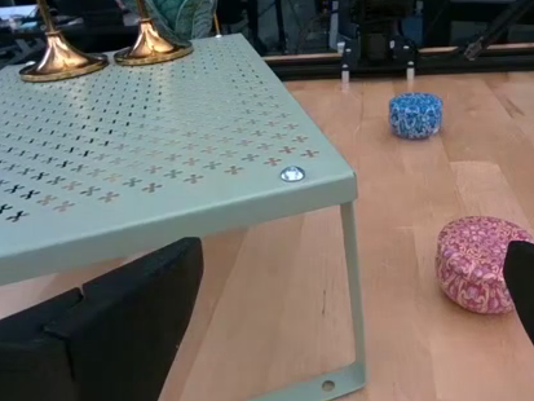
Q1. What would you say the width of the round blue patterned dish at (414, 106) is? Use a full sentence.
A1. From the image, the width of the round blue patterned dish at (414, 106) is estimated at 59 mm.

